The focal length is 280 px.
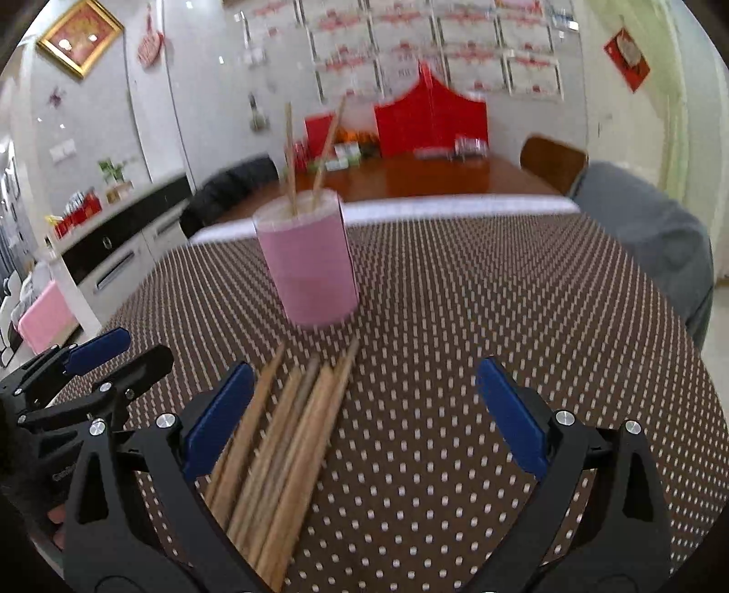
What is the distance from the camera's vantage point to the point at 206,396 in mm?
78

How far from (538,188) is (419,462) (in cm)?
59.2

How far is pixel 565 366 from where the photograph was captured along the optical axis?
0.575 feet

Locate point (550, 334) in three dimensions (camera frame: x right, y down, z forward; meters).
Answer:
(0.161, 0.046, 0.205)

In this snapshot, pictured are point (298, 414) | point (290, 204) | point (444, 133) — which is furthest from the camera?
point (444, 133)

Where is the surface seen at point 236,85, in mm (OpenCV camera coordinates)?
(-610, -922, 986)

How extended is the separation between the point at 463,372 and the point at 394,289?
0.12 metres

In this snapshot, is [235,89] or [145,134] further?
[145,134]

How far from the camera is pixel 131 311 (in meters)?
0.34

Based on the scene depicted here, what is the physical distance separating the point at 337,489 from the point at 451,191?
534 millimetres

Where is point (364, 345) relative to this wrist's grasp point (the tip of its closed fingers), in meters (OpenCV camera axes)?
(-0.002, 0.019, 0.109)

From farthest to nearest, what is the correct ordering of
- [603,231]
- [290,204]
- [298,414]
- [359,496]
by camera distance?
[603,231] > [290,204] > [298,414] > [359,496]

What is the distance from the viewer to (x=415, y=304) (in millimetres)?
269

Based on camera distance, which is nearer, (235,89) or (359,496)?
(359,496)

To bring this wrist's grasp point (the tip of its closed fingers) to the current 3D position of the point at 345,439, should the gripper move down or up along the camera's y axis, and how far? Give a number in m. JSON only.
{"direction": "down", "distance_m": 0.070}

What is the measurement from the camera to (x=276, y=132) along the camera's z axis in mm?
1120

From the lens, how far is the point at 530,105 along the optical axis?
88.8 centimetres

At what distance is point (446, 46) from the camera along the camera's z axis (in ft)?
2.67

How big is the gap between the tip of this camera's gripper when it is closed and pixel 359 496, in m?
0.09

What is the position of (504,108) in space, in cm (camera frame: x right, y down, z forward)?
(58.9, -73.2, 92.5)

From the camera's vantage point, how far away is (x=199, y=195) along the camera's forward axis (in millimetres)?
712

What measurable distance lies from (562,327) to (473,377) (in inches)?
4.06

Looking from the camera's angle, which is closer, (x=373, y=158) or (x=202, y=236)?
(x=202, y=236)

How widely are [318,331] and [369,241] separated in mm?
173

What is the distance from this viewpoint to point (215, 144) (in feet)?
3.83

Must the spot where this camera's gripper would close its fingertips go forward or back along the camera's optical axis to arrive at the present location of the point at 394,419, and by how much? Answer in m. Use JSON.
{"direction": "forward", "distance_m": 0.047}

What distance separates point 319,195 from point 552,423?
9.96 inches
